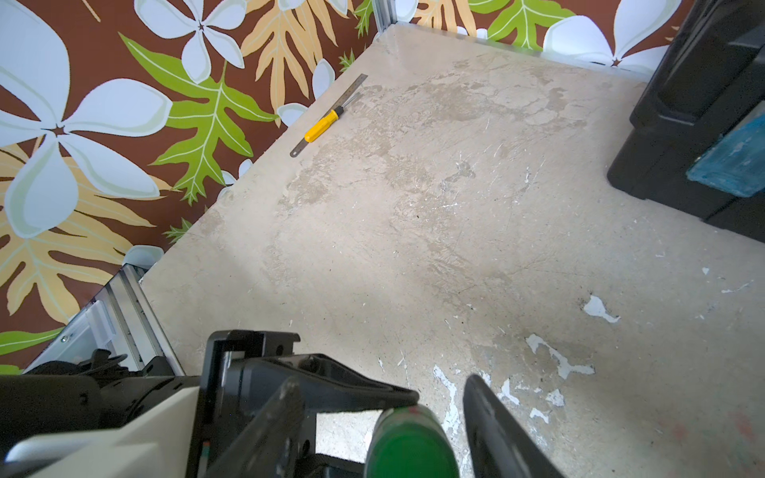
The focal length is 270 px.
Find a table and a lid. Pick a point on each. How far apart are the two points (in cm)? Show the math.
Table: at (455, 207), depth: about 37.4 cm
Lid: at (413, 442), depth: about 9.3 cm
Offset in the image plane: about 14.1 cm
Depth offset = 37.4 - 9.3 = 28.1 cm
Straight-line distance = sqrt(offset in the image plane^2 + depth offset^2) = sqrt(14.1^2 + 28.1^2) = 31.4 cm
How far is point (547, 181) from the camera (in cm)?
35.7
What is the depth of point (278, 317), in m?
0.371
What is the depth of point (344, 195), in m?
0.432
